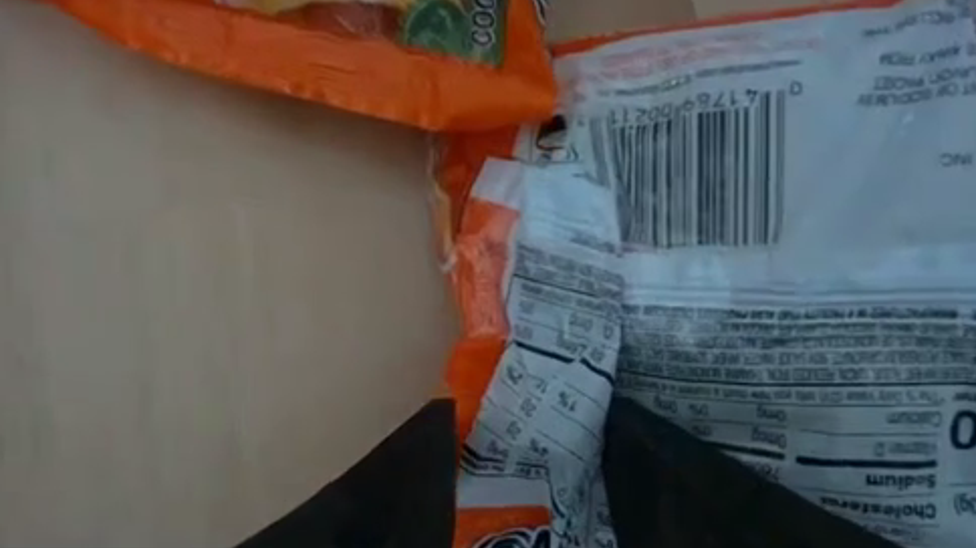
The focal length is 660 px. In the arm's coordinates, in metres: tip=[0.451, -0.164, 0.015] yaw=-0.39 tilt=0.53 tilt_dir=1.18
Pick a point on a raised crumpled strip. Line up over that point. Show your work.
Raised crumpled strip: at (529, 405)
Where the gripper would land: (541, 434)
Error right in the picture ≈ -0.003 m
Error up in the picture ≈ 0.004 m
Picture right, in the arm's axes = (cos(yaw), sin(yaw)) = (cos(-0.39), sin(-0.39)) = (0.925, -0.380)
Picture up, in the arm's axes = (-sin(yaw), cos(yaw)) = (0.380, 0.925)
Move = error right * picture right + error up * picture up = -0.003 * (0.925, -0.380) + 0.004 * (0.380, 0.925) = (-0.001, 0.005) m
New position = tip + move = (0.451, -0.164) + (-0.001, 0.005) = (0.450, -0.159) m
Distance to move = sqrt((-0.001)^2 + 0.005^2) = 0.005 m
Lined up before the move (within 0.02 m)? 0.005 < 0.02, so yes
